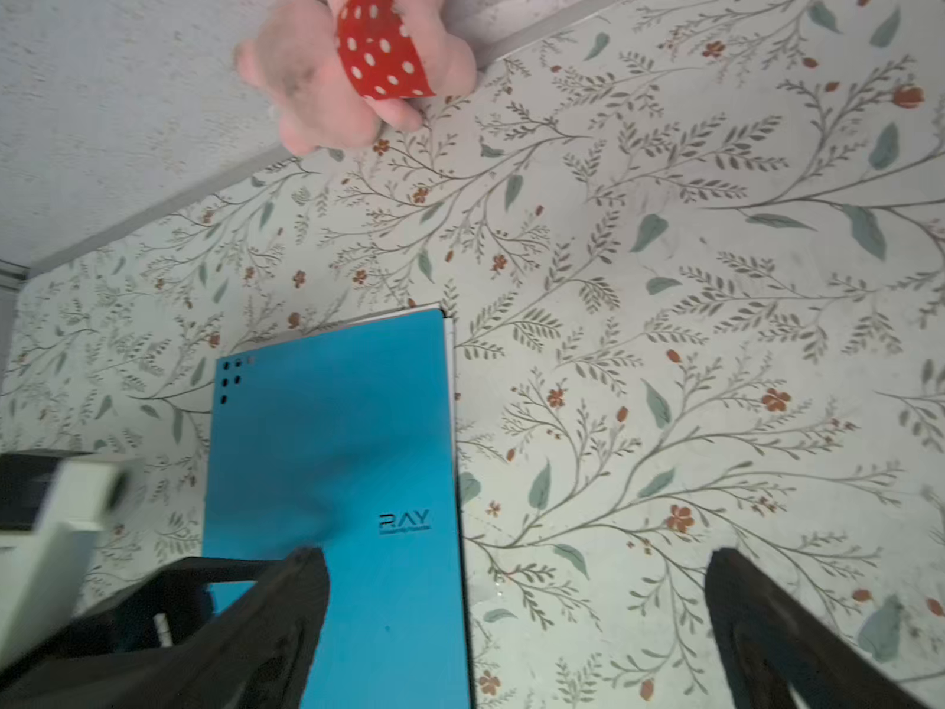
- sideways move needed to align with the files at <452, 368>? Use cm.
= 5.1 to the left
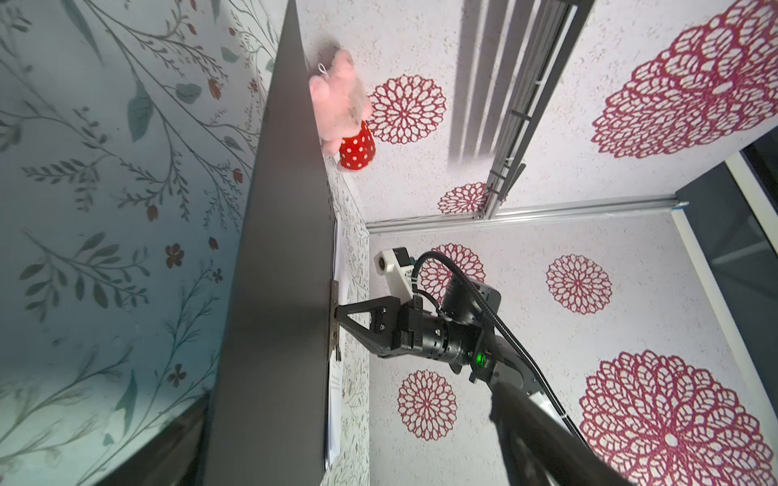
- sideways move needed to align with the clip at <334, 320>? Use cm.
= 3.7 to the left
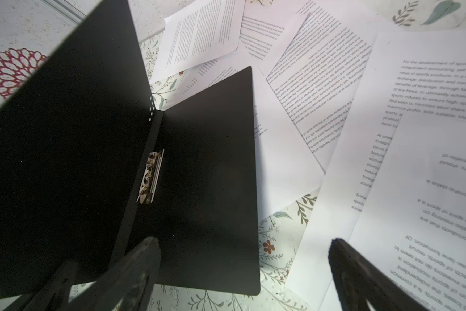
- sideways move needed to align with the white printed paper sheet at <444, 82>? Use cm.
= 19.8 to the right
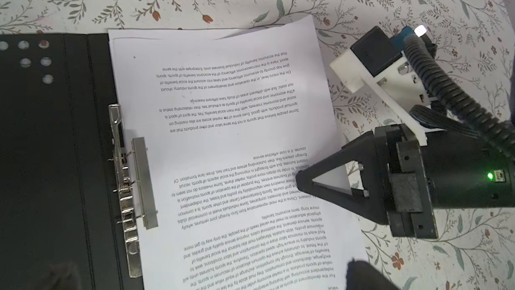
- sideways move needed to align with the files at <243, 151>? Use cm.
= 2.9 to the right
